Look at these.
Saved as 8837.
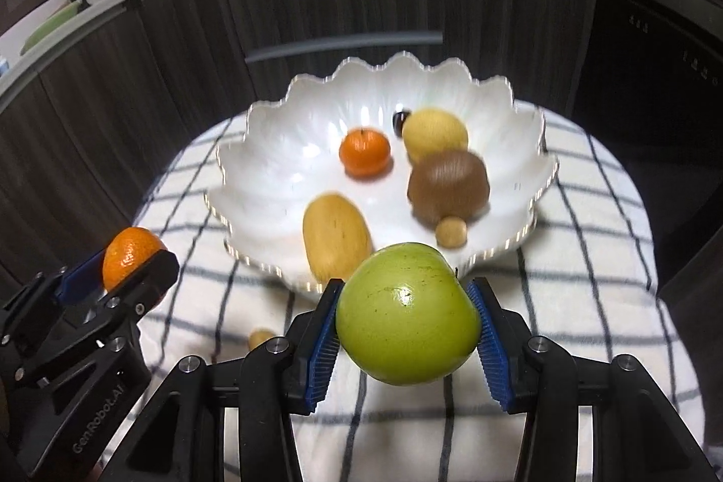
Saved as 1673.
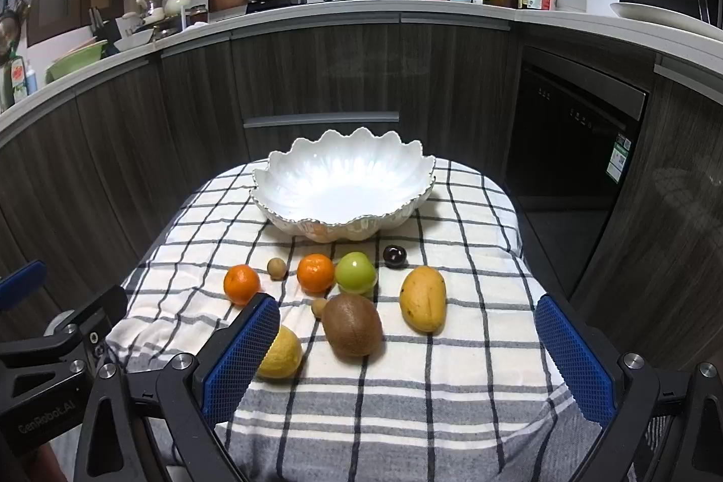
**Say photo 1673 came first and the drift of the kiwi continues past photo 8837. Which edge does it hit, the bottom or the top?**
the top

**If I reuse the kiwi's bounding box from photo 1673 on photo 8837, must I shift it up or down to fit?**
up

